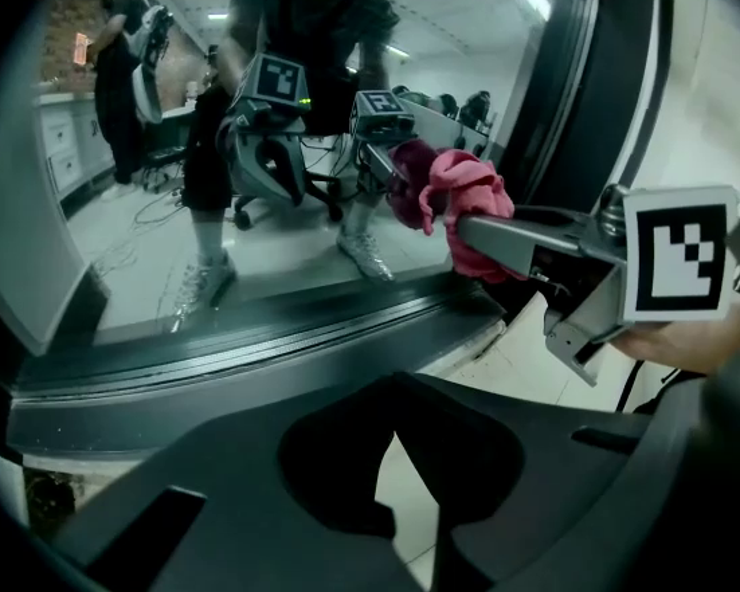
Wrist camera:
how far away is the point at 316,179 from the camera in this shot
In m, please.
approx. 0.914 m
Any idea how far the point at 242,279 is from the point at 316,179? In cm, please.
approx. 67.9 cm
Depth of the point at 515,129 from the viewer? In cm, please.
approx. 23.0 cm
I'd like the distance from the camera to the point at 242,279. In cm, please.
approx. 51.5 cm
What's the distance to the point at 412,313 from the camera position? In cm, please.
approx. 29.7 cm
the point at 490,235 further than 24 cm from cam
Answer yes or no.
no
